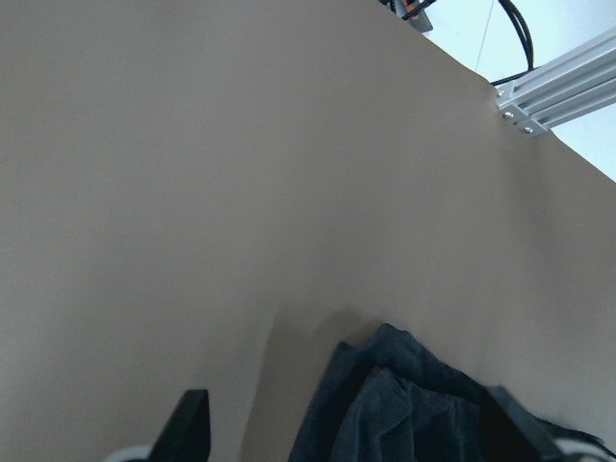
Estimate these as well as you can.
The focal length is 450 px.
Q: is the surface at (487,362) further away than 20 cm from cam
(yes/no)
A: Yes.
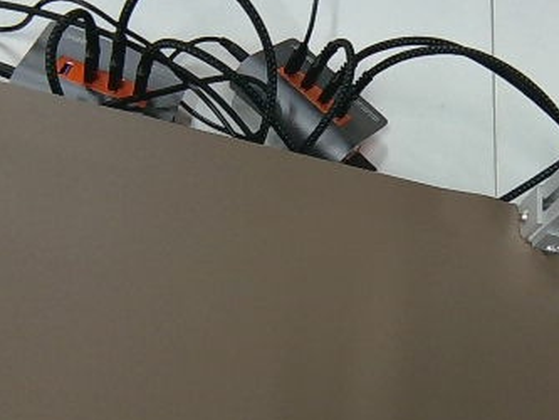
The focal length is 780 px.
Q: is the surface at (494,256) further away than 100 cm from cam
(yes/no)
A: No.
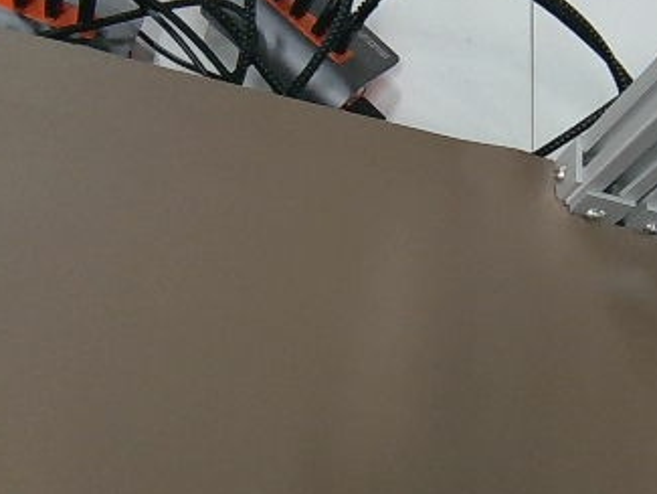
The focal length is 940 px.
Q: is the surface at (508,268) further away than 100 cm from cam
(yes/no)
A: No.
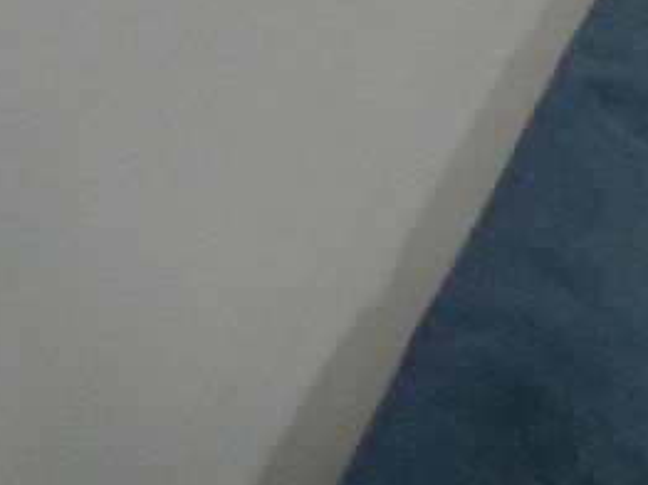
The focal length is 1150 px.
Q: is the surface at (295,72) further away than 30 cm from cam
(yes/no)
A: No.
